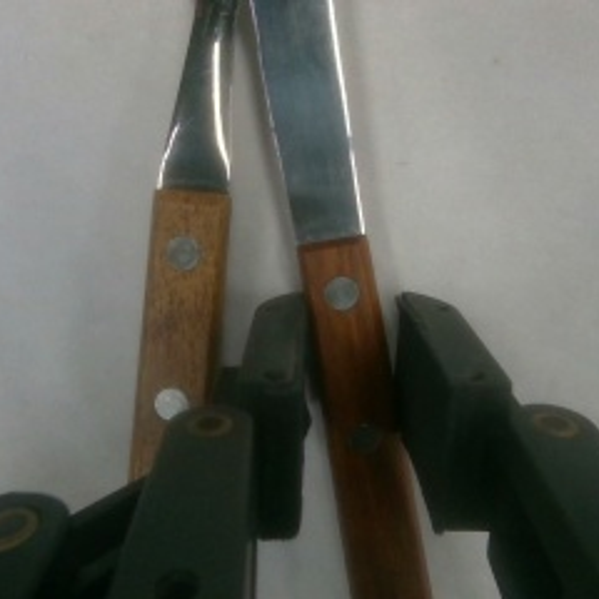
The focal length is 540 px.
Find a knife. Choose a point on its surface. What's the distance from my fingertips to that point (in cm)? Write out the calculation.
Where the fingertips would meet: pixel (346, 331), depth ≈ 11.2 cm
Knife: pixel (288, 38), depth ≈ 9.9 cm
Forward = object depth − fingertip depth = 9.9 − 11.2 = -1.3 cm
Right of the fingertips ≈ -1.2 cm
Down from the fingertips ≈ -5.4 cm
Straight-line distance = √(forward² + right² + down²) = √((-1.3)² + (-1.2)² + (-5.4)²) = 5.7 cm
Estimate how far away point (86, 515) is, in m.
0.062
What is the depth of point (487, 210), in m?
0.110
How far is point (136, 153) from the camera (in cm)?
10.9
